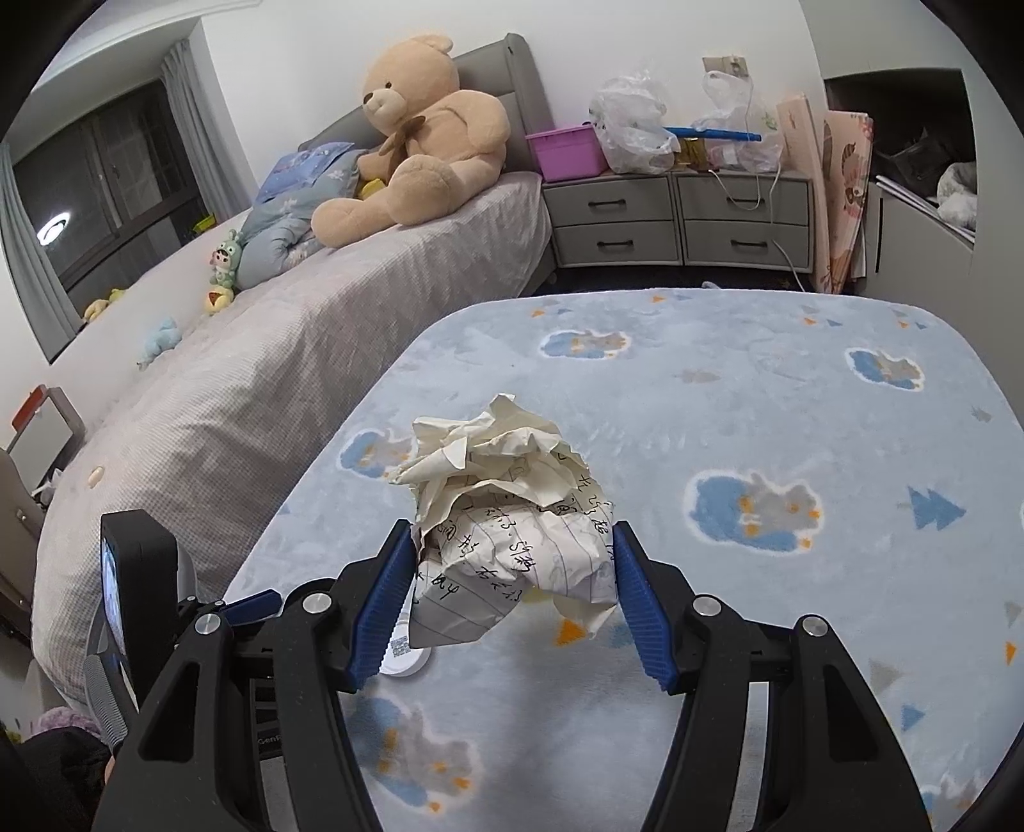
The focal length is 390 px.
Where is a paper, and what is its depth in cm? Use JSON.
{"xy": [513, 512], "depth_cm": 10.9}
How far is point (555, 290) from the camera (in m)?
1.47
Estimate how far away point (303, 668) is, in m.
0.05
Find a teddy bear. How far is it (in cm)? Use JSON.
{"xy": [435, 131], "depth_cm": 105.3}
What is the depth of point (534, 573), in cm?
9.8
